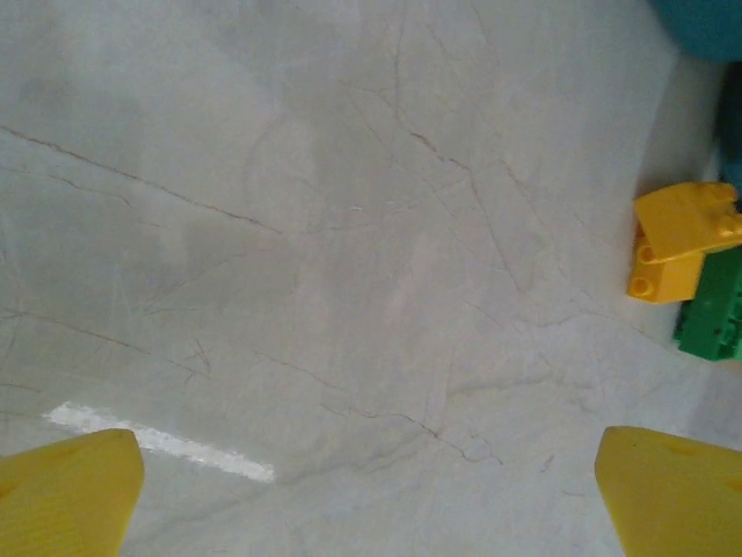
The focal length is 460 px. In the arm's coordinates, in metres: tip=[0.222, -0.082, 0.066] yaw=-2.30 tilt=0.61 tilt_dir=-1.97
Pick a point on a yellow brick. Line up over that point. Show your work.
Yellow brick: pixel (678, 238)
Spot straight below the gripper: (270, 362)
Offset right in the image ≈ 0.185 m
Offset up in the image ≈ 0.021 m
Image right, in the arm's axes = (cos(yaw), sin(yaw)) = (cos(-2.30), sin(-2.30)) = (-0.666, -0.746)
Image up, in the arm's axes = (-sin(yaw), cos(yaw)) = (0.746, -0.666)
Move = offset right * image right + offset up * image up = 0.185 * (-0.666, -0.746) + 0.021 * (0.746, -0.666) = (-0.108, -0.152) m
Target = tip + move = (0.222, -0.082) + (-0.108, -0.152) = (0.114, -0.234) m
Distance to move = sqrt((-0.108)^2 + (-0.152)^2) = 0.186 m
Lined up before moving (within 0.02 m)? 0.186 >= 0.02, so no
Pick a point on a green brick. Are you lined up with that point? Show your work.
Green brick: pixel (713, 308)
Spot straight below the gripper: (270, 362)
Offset right in the image ≈ 0.248 m
Offset up in the image ≈ -0.025 m, ignoring height (the point only appears above the landing spot because of the viewpoint)
Image right, in the arm's axes = (cos(yaw), sin(yaw)) = (cos(-2.30), sin(-2.30)) = (-0.666, -0.746)
Image up, in the arm's axes = (-sin(yaw), cos(yaw)) = (0.746, -0.666)
Move = offset right * image right + offset up * image up = 0.248 * (-0.666, -0.746) + (-0.025) * (0.746, -0.666) = (-0.184, -0.168) m
Target = tip + move = (0.222, -0.082) + (-0.184, -0.168) = (0.038, -0.250) m
Distance to move = sqrt((-0.184)^2 + (-0.168)^2) = 0.249 m
Lined up (within 0.02 m)? 0.249 >= 0.02, so no
